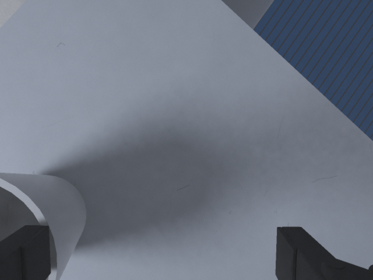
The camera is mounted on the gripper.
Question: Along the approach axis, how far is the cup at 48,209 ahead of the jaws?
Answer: Approximately 0.6 inches

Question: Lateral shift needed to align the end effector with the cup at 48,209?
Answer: Left by 2.0 inches

